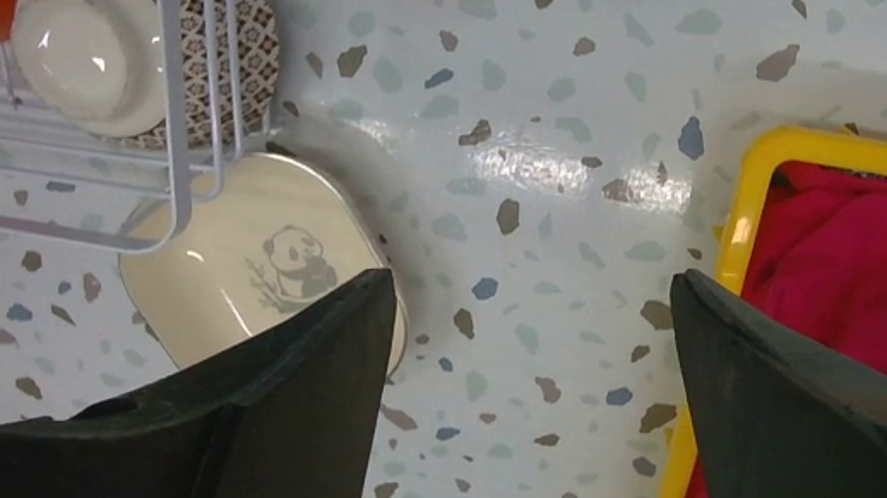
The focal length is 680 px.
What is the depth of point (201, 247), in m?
0.391
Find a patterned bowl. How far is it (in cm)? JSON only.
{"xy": [86, 24], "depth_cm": 26.4}
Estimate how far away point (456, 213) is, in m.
0.364
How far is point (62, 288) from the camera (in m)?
0.413
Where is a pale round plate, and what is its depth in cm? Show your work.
Position in the image: (261, 250)
Edges: (140, 309), (341, 195)
Size in pixels = √((341 - 140)² + (309 - 195)²) = 231 px
Real size ≈ 12.8 cm
Distance from the camera = focal length · real size / size in pixels = 680 · 12.8 / 231 = 37.7 cm
